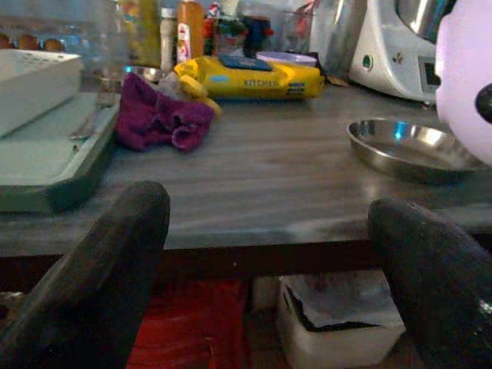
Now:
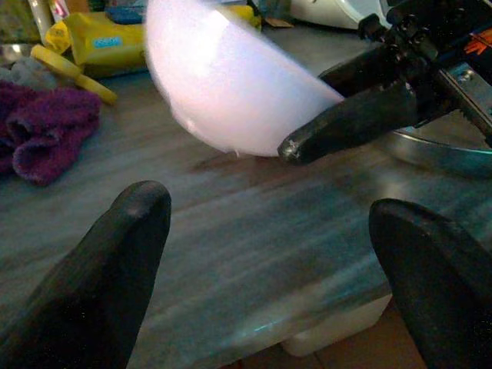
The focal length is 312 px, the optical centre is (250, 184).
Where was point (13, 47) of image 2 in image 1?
[150, 70]
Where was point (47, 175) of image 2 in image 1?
[188, 147]
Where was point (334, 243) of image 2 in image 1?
[342, 207]
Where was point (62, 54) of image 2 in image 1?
hidden
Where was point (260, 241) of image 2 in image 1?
[302, 198]
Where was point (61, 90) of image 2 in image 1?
[199, 103]
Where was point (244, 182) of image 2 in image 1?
[297, 173]
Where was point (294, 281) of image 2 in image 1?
[317, 216]
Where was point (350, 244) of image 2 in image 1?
[351, 208]
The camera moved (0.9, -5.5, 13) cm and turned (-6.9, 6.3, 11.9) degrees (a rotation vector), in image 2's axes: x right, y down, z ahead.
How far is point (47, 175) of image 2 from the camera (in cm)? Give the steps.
Match in image 1: (188, 147)
Lens distortion: small
With the camera's turn undone = (188, 147) rotated by (6.9, -6.3, -11.9) degrees = (139, 125)
Shift in x = 139 − 47 = 92 px
Pixels from centre = 139 − 250 = -111 px
Depth = (focal length × move right − pixels from centre × move ahead) / shift = (312 × 0.9 − (-111) × 13) / 92 = (280.8 − (-1443)) / 92 = 1723.8 / 92 = 18.7 cm
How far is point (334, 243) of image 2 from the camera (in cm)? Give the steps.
Match in image 1: (342, 207)
Lens distortion: small
With the camera's turn undone = (342, 207) rotated by (6.9, -6.3, -11.9) degrees = (305, 154)
Shift in y = 154 − 243 = -89 px
Pixels from centre = 154 − 184 = -30 px
Depth = (focal length × move down − pixels from centre × move ahead) / shift = (312 × (-5.5) − (-30) × 13) / (-89) = (-1716 − (-390)) / (-89) = -1326 / (-89) = 14.9 cm
